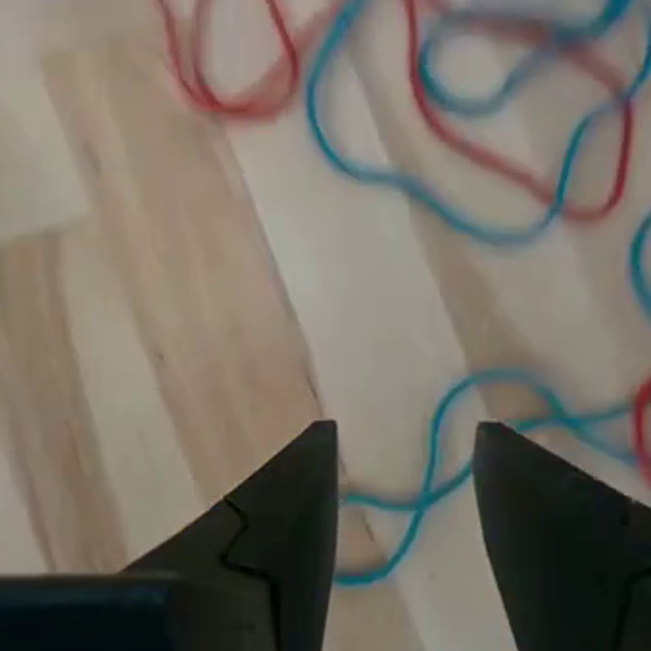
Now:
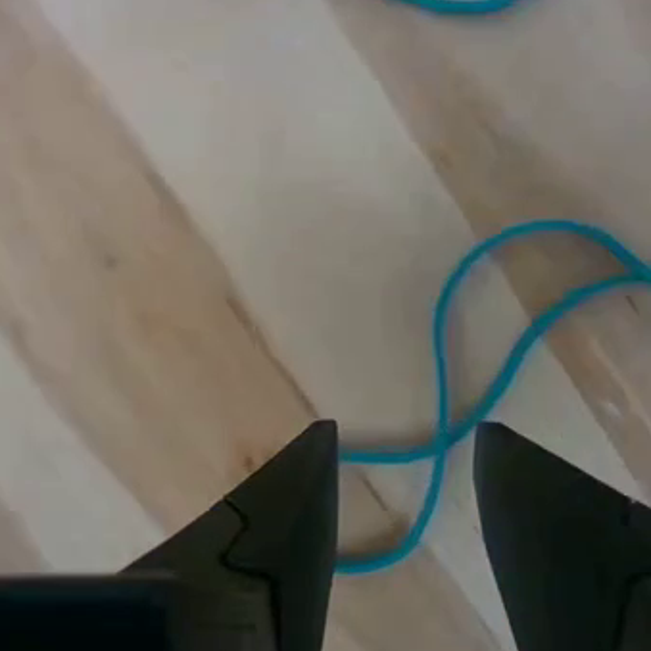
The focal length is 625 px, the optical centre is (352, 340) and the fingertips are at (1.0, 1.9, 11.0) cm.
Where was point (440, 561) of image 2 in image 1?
[404, 595]
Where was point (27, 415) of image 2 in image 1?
[149, 420]
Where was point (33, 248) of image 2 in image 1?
[190, 311]
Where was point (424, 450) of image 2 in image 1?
[410, 505]
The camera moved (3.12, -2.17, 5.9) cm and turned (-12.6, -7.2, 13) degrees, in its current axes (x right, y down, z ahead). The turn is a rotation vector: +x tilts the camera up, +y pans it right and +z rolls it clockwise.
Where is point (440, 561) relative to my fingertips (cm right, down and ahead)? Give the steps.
Same point in image 1: (404, 595)
Lens distortion: small
Without the rotation = (404, 595) rotated by (12.6, 7.2, -13) degrees = (518, 425)
Disparity in y = 425 - 561 = -136 px
Pixels from centre = 425 - 340 = 85 px
Depth = (focal length * move down - pixels from centre * move ahead) / disparity = (625 * (-2.17) - 85 * 5.9) / (-136) = (-1356.25 - 501.5) / (-136) = -1857.75 / (-136) = 13.7 cm
Right of the camera = (x - centre x) * depth / focal length = (440 - 352) * 13.7 / 625 = 1.9 cm
Down from the camera = (y - centre y) * depth / focal length = (561 - 340) * 13.7 / 625 = 4.8 cm
Offset = (right, down, depth) - fingertips = (1.9, 4.8, 13.7) - (1.0, 1.9, 11.0) = (0.9, 2.9, 2.7) cm
Would closing now pinch that exact spot? no
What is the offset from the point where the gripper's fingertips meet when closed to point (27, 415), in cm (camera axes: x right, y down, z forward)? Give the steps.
Same point in image 1: (149, 420)
Lens distortion: small
Without the rotation = (149, 420) rotated by (12.6, 7.2, -13) degrees = (241, 316)
Disparity in x = 241 - 27 = 214 px
Pixels from centre = 241 - 352 = -111 px
Depth = (focal length * move right - pixels from centre * move ahead) / disparity = (625 * 3.12 - (-111) * 5.9) / 214 = (1950 - (-654.9)) / 214 = 2604.9 / 214 = 12.2 cm
Right of the camera = (x - centre x) * depth / focal length = (27 - 352) * 12.2 / 625 = -6.3 cm
Down from the camera = (y - centre y) * depth / focal length = (415 - 340) * 12.2 / 625 = 1.5 cm
Offset = (right, down, depth) - fingertips = (-6.3, 1.5, 12.2) - (1.0, 1.9, 11.0) = (-7.3, -0.4, 1.2) cm
Would closing now pinch that exact spot? no
